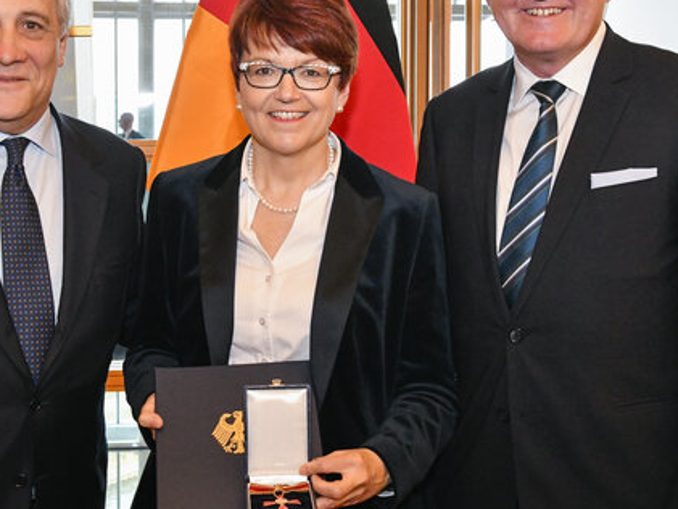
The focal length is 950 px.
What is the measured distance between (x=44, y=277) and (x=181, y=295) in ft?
0.86

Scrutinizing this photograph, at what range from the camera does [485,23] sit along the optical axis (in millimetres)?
4219

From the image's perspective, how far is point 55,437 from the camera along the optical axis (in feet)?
5.85

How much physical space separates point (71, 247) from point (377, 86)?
1.38 m

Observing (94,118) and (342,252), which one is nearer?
(342,252)

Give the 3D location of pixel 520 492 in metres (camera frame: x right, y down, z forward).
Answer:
(0.35, 0.46, 1.87)

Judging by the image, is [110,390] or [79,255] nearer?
[79,255]

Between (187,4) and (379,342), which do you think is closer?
(379,342)

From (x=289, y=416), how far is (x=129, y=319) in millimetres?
526

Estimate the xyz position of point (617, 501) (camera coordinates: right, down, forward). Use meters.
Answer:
(0.53, 0.47, 1.86)

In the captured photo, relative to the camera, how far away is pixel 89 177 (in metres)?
1.90

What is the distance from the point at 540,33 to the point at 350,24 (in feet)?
1.28

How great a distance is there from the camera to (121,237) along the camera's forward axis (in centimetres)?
192

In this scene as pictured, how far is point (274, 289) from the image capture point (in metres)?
1.79

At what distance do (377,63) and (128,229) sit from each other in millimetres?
1245

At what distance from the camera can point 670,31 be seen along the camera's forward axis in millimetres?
4464

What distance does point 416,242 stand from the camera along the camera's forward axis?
1836mm

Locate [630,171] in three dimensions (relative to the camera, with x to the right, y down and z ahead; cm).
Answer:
(54, -15, 179)

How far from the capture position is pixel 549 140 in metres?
1.89

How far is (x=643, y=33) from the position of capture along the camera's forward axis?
4.41m

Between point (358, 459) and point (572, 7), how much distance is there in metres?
0.98
